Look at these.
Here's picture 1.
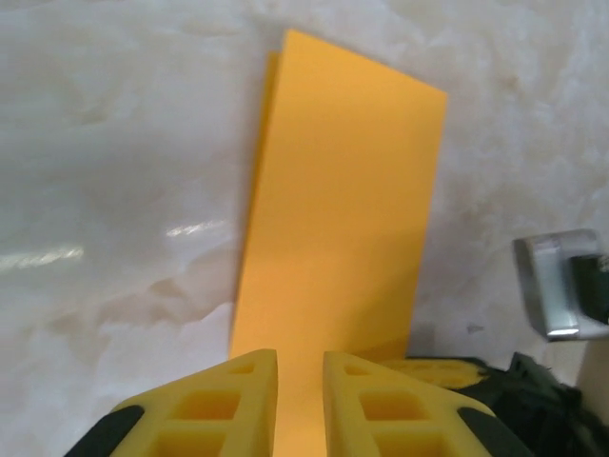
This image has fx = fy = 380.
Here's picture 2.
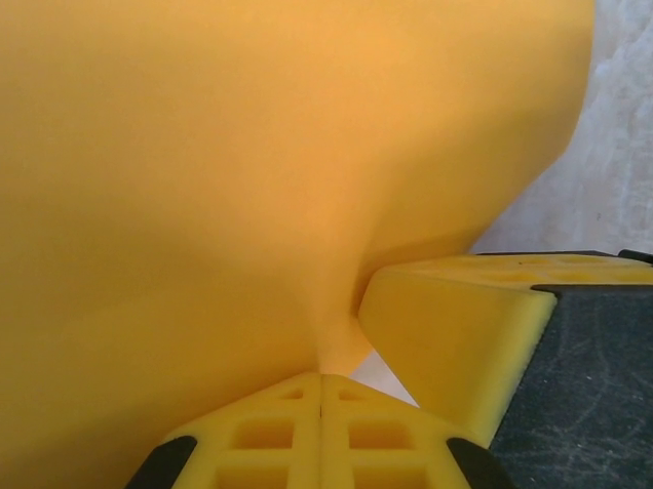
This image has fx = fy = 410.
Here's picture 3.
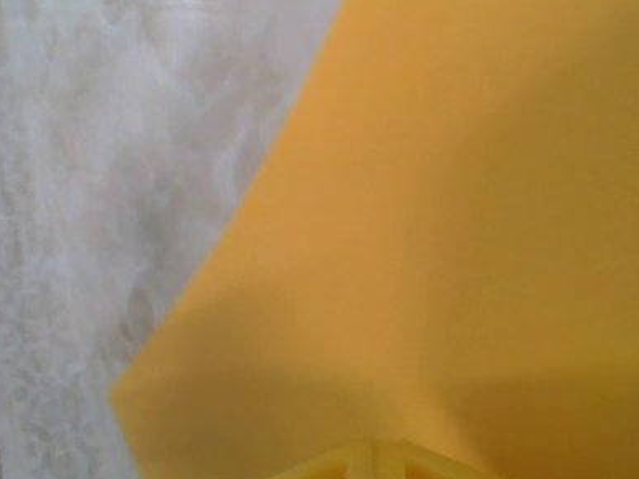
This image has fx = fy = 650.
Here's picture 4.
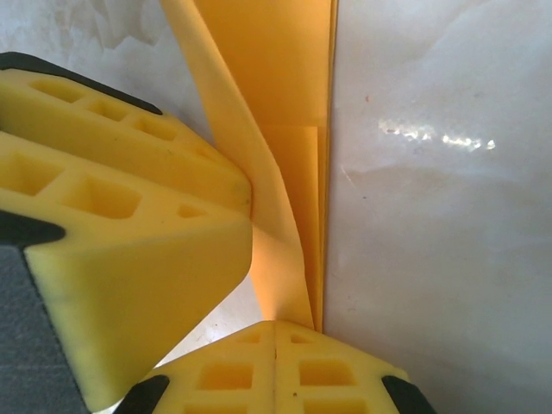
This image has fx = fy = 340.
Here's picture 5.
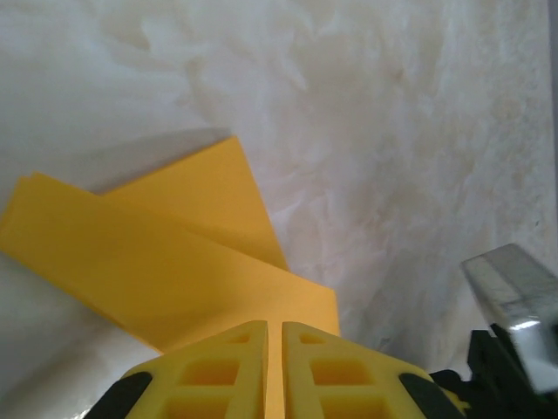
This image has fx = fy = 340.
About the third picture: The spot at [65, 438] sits 36.1 centimeters from the camera.
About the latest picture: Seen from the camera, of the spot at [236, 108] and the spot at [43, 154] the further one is the spot at [236, 108].
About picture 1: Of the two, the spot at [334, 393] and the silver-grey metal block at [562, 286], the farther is the silver-grey metal block at [562, 286].
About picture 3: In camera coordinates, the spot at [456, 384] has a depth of 10.2 centimeters.
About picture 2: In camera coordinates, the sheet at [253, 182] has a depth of 7.8 centimeters.
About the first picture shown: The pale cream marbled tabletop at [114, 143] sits 14.0 centimeters from the camera.
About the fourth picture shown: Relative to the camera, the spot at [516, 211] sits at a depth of 5.8 centimeters.
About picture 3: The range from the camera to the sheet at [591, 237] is 7.9 centimeters.
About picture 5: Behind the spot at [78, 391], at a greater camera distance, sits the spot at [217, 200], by 2.5 centimeters.
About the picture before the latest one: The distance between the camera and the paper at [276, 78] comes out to 8.1 centimeters.
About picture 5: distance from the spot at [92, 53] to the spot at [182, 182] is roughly 4.3 centimeters
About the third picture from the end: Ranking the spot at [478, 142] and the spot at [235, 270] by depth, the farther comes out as the spot at [235, 270].
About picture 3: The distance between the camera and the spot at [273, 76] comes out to 13.4 centimeters.
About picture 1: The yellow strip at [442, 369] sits 15.3 centimeters from the camera.
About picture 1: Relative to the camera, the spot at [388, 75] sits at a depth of 18.1 centimeters.
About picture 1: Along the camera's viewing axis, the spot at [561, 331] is 12.4 centimeters out.
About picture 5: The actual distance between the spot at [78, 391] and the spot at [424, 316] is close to 20.2 centimeters.
